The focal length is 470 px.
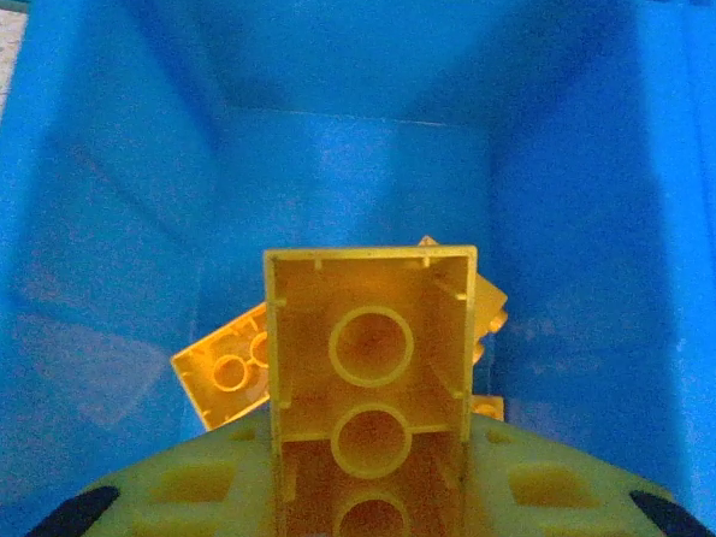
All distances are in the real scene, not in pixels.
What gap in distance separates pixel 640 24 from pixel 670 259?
5.9 centimetres

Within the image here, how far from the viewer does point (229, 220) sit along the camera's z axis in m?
0.21

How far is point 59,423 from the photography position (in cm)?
10.8

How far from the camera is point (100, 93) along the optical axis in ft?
0.38

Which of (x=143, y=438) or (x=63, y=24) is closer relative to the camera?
(x=63, y=24)

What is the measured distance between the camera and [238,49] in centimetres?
17.6

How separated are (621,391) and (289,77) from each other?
16.3 centimetres

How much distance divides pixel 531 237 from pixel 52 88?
0.15 m

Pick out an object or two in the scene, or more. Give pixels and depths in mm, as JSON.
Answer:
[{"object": "blue floor", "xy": [123, 220], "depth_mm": 132}, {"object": "yellow lego", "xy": [370, 389], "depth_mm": 80}]

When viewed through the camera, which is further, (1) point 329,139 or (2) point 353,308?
(1) point 329,139

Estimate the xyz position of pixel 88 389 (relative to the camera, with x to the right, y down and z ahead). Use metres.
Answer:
(-0.069, 0.031, 0.119)

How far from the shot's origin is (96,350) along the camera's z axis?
122 millimetres

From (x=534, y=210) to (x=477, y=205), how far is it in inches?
1.90

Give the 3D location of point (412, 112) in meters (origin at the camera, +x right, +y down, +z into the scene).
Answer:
(0.024, -0.070, 0.210)

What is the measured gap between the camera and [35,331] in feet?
0.32

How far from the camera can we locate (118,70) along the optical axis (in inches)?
4.83

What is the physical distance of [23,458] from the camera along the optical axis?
0.317 feet

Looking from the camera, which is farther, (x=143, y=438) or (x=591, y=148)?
(x=143, y=438)
